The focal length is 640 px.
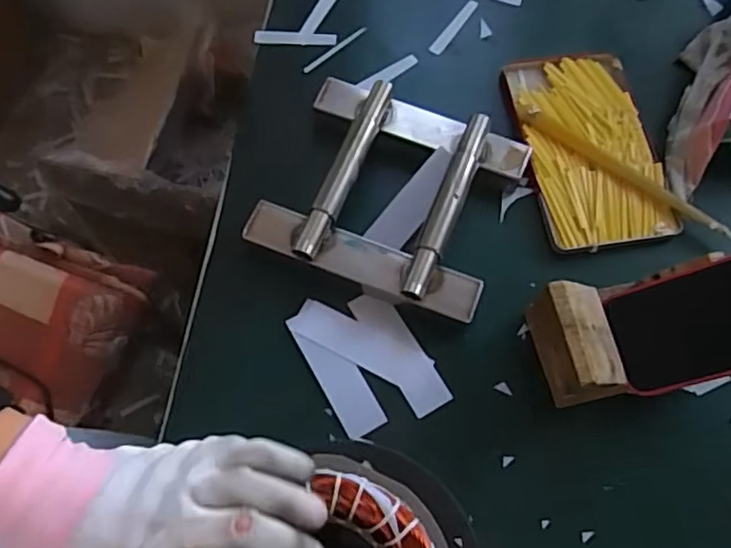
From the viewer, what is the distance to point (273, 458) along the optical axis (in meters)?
0.319

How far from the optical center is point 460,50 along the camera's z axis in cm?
63.6

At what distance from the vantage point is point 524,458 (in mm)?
486

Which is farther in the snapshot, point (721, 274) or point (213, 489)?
point (721, 274)

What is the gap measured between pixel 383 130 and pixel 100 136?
1.034m

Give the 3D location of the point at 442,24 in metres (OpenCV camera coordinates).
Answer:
(0.077, -0.249, 0.641)

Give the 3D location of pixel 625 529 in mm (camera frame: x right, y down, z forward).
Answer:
(190, 186, 468)

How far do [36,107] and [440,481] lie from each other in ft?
4.163

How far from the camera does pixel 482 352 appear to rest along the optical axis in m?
0.518

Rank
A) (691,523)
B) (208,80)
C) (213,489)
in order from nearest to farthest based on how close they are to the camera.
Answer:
(213,489)
(691,523)
(208,80)

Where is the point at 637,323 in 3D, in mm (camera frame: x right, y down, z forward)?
(299, 55, 705)

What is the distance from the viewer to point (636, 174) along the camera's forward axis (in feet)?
1.867

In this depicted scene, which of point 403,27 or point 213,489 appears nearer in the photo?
point 213,489

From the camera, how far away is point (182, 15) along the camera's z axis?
1.408 m

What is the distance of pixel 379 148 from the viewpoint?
567mm

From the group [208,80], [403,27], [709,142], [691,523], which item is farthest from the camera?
[208,80]

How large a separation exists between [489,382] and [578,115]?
0.866 ft

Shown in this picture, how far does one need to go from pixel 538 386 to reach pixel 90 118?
1.232m

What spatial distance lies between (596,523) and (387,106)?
0.378 m

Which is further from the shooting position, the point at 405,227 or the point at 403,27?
the point at 403,27

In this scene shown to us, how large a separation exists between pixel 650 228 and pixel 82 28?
1.359 meters

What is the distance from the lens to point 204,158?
3.997 feet

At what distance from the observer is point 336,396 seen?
0.503m
